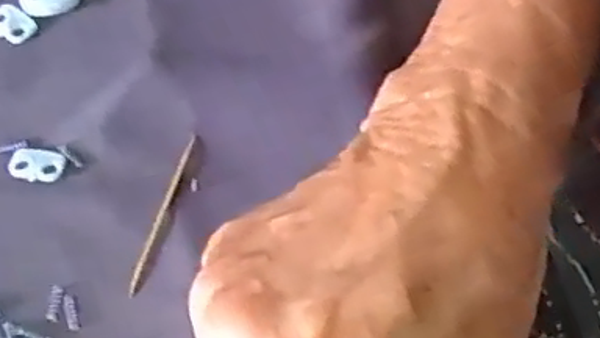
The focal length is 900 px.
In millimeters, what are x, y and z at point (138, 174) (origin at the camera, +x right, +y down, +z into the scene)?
(-55, 2, 307)

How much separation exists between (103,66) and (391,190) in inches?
6.22

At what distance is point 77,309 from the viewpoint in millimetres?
283

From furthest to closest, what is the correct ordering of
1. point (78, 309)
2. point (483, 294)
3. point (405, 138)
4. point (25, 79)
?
point (25, 79) → point (78, 309) → point (405, 138) → point (483, 294)

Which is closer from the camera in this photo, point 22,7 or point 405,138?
point 405,138

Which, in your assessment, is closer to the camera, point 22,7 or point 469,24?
point 469,24

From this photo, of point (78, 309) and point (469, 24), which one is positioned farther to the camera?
point (78, 309)

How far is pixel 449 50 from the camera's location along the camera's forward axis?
0.224m

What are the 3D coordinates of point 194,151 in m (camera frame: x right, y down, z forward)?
(-0.037, -0.006, 0.311)

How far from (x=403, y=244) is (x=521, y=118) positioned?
1.76 inches

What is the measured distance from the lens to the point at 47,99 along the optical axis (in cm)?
31.7

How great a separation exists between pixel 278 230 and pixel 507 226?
0.051 metres

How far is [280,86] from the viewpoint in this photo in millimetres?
324

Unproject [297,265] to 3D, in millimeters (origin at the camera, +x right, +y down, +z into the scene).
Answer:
(-1, 21, 194)

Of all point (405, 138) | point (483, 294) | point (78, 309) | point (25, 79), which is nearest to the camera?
point (483, 294)

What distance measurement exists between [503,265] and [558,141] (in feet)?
0.121

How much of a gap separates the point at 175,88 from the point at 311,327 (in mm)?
156

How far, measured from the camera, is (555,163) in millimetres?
207

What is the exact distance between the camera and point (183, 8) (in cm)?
34.4

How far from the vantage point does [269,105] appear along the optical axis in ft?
1.052

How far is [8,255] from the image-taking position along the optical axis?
292mm

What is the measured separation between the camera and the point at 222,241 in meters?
0.219

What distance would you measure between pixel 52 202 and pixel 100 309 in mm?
43
